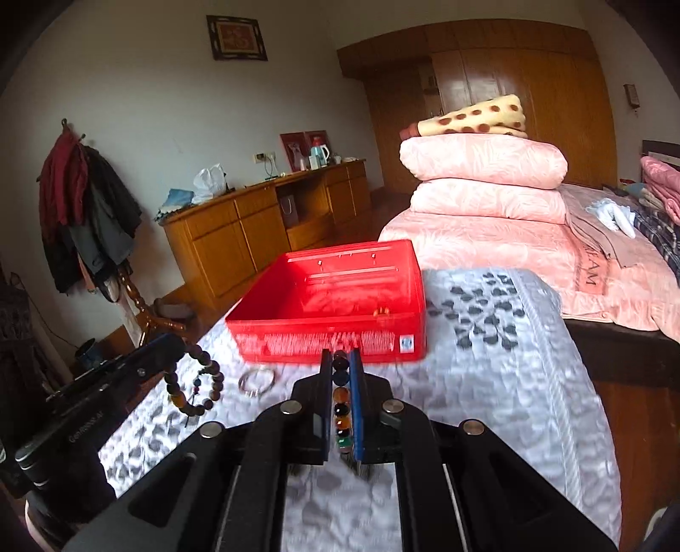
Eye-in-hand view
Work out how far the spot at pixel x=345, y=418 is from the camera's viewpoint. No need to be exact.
10 centimeters
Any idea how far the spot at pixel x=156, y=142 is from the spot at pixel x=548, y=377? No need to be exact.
232 centimeters
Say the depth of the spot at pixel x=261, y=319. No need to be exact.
40 centimeters
